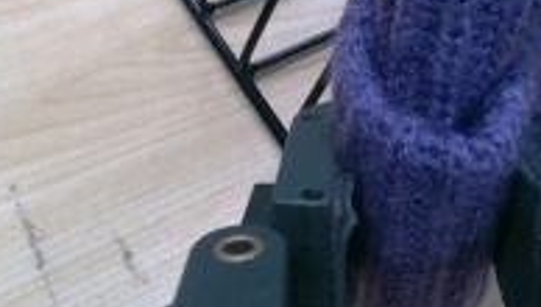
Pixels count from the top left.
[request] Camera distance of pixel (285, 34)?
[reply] 21.3 cm
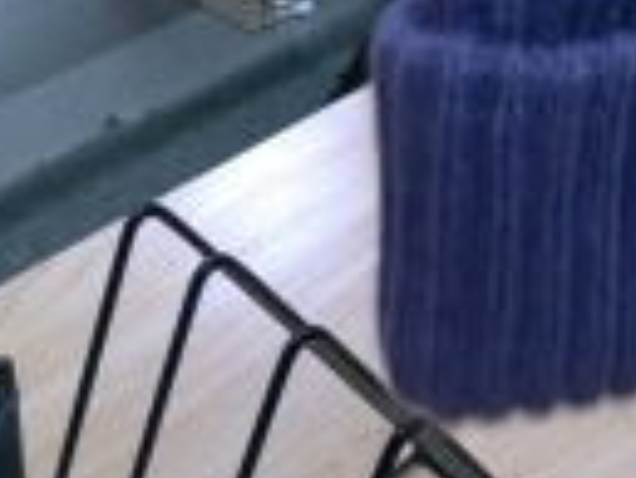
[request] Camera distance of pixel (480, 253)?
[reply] 14.6 cm
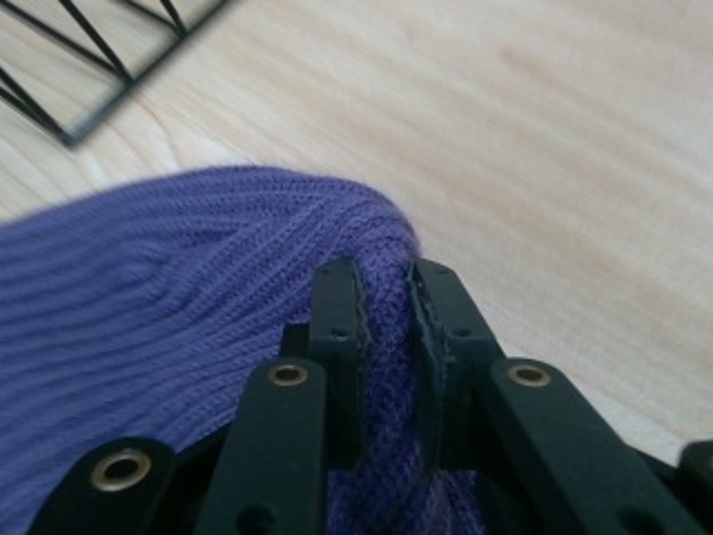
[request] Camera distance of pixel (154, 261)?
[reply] 14.2 cm
